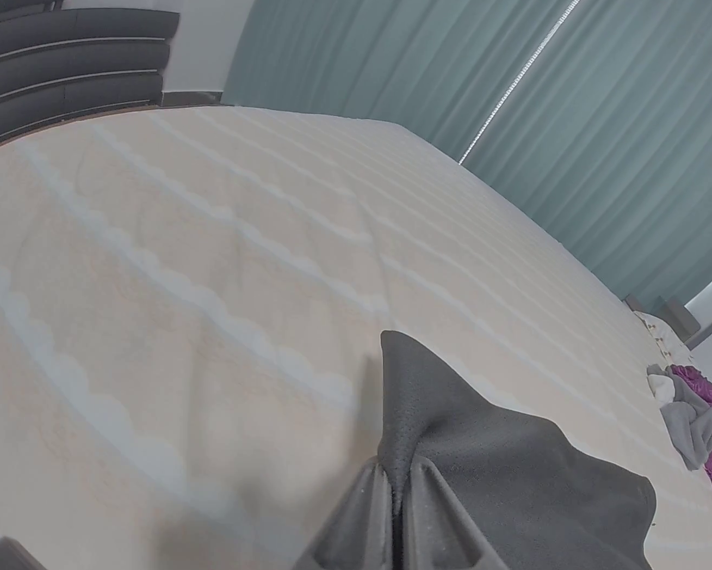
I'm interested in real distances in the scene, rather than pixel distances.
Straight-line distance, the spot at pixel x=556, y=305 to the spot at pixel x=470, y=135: one hundred twenty-three centimetres.
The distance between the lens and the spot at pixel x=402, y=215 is thirty-seven centimetres.
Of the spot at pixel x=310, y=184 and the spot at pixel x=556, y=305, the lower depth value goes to the spot at pixel x=310, y=184.
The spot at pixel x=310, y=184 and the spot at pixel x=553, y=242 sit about one hundred five centimetres from each other.
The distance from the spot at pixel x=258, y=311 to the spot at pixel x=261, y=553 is twelve centimetres.
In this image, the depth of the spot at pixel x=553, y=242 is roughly ninety-six centimetres.
